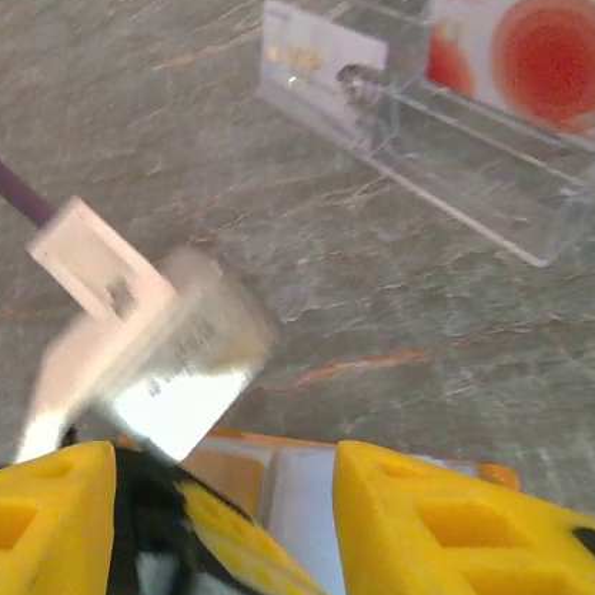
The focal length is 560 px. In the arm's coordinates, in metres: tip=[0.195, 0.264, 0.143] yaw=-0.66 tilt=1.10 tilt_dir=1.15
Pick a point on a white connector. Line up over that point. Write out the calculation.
White connector: pixel (190, 328)
Going straight down, the gripper lands at: (387, 554)
Error right in the picture ≈ -0.012 m
Error up in the picture ≈ 0.032 m
Picture right, in the arm's axes = (cos(yaw), sin(yaw)) = (cos(-0.66), sin(-0.66)) = (0.790, -0.613)
Picture up, in the arm's axes = (-sin(yaw), cos(yaw)) = (0.613, 0.790)
Move = error right × picture right + error up × picture up = -0.012 × (0.790, -0.613) + 0.032 × (0.613, 0.790) = (0.010, 0.033) m
New position = tip + move = (0.195, 0.264) + (0.010, 0.033) = (0.205, 0.297) m
Length of the move = √(0.010² + 0.033²) = 0.034 m
Lined up before moving (within 0.02 m)? 0.034 ≥ 0.02, so no
